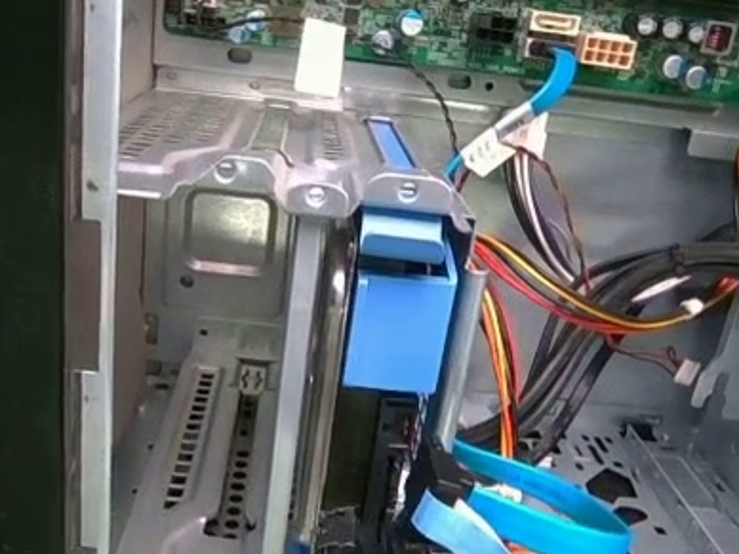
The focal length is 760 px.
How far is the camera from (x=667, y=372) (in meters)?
0.36

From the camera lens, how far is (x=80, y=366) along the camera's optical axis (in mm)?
151

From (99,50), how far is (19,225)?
3.5 centimetres

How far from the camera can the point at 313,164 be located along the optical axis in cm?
17.5

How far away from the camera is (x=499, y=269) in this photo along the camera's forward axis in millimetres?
264

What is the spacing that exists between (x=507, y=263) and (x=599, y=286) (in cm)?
3.8

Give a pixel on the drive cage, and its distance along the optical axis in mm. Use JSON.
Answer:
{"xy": [191, 435], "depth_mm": 273}

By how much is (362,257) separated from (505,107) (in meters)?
0.17

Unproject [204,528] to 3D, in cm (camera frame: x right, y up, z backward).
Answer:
(-5.0, -7.7, -22.7)

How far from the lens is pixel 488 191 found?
313 millimetres

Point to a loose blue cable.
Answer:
[543, 511]

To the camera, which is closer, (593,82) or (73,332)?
(73,332)

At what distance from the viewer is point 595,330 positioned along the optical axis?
0.925 ft

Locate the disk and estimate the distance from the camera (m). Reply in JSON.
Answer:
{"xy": [400, 315], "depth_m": 0.163}

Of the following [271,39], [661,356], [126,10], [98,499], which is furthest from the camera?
[661,356]

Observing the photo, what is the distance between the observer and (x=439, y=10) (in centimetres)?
27.7

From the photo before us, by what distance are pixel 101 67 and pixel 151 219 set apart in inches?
7.39

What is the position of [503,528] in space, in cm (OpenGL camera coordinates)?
(3.3, -6.2, -18.8)

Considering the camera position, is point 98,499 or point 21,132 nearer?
point 21,132

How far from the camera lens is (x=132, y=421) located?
0.28 m
